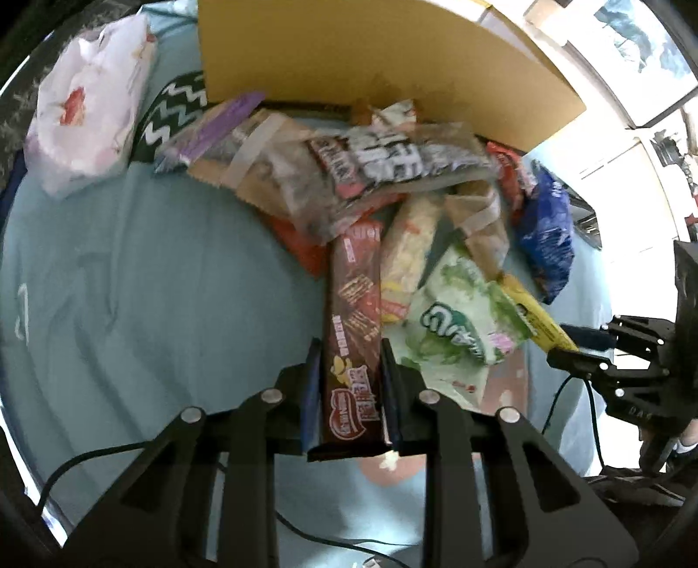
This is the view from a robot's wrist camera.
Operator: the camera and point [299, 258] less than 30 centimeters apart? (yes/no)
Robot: yes
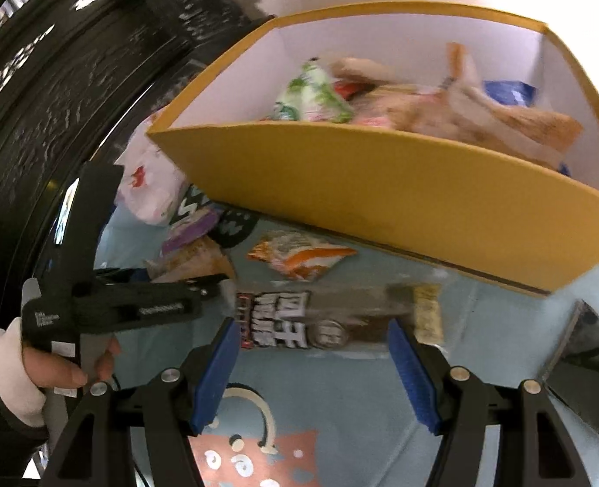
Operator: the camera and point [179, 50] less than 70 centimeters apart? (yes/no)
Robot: yes
